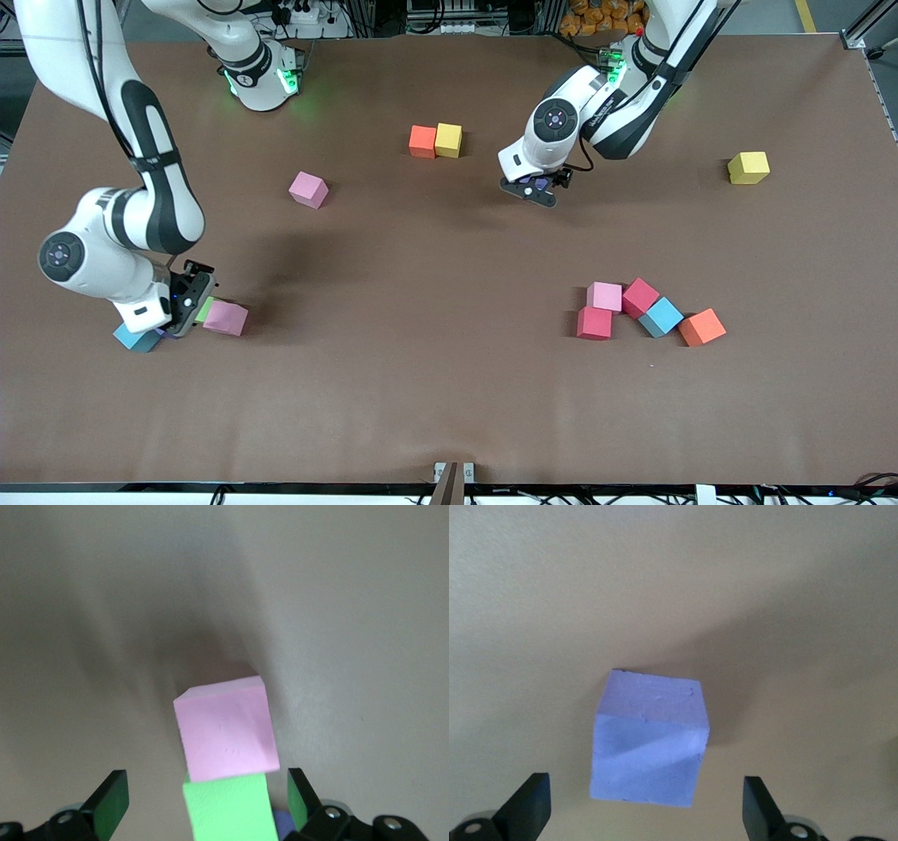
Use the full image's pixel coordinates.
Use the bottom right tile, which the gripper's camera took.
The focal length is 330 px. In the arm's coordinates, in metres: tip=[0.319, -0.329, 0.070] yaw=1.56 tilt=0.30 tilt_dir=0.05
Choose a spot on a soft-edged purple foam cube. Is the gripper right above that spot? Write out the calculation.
Soft-edged purple foam cube: pixel (647, 737)
Spot straight below the gripper: (648, 764)
Gap right in the image: about 0.001 m
Gap up in the image: about 0.019 m
Image right, in the arm's axes = (cos(yaw), sin(yaw)) = (cos(1.56), sin(1.56)) = (0.011, 1.000)
Image up, in the arm's axes = (-sin(yaw), cos(yaw)) = (-1.000, 0.011)
Move = gap right * image right + gap up * image up = 0.001 * (0.011, 1.000) + 0.019 * (-1.000, 0.011) = (-0.019, 0.001) m
New position = tip + move = (0.319, -0.329) + (-0.019, 0.001) = (0.300, -0.328) m
Length of the move = sqrt((-0.019)^2 + 0.001^2) = 0.019 m
Lined up (within 0.02 m)? 0.019 < 0.02, so yes
